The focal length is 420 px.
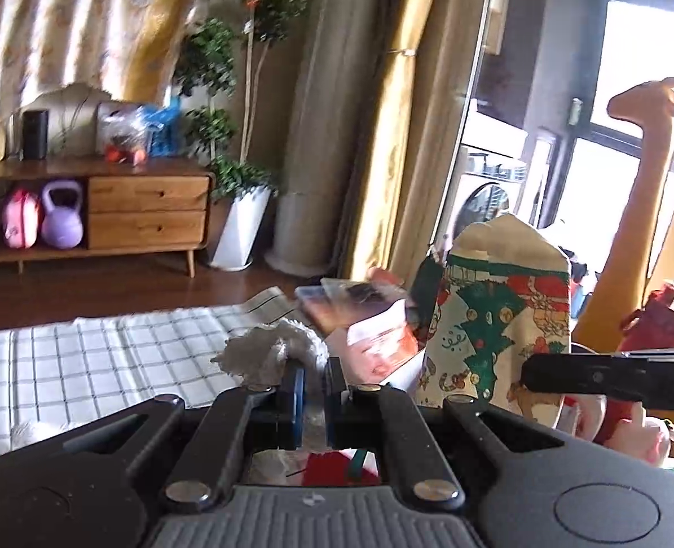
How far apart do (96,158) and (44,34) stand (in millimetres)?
603

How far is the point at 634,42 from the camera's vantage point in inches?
81.70

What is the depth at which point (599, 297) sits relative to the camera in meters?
1.07

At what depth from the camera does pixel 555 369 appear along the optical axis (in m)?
0.16

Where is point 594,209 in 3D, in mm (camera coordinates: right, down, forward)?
(1872, -450, 2629)

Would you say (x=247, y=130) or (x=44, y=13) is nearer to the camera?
(x=44, y=13)

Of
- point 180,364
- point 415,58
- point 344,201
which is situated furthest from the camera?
point 344,201

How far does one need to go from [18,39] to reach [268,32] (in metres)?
1.06

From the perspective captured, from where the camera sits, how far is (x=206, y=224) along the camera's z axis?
1.75 metres

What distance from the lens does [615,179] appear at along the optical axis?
2.44m

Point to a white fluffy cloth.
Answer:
(271, 347)

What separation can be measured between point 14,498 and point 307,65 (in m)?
1.95

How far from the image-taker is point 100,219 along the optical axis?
144.9 centimetres

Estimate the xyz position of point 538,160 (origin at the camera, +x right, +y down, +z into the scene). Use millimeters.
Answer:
(1365, -749, 2545)

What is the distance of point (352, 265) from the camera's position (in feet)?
6.23

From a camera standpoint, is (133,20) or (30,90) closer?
(30,90)

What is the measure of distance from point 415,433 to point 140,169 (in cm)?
172.5

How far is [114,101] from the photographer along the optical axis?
1.54 meters

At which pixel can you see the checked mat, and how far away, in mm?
(34, 370), 444 mm
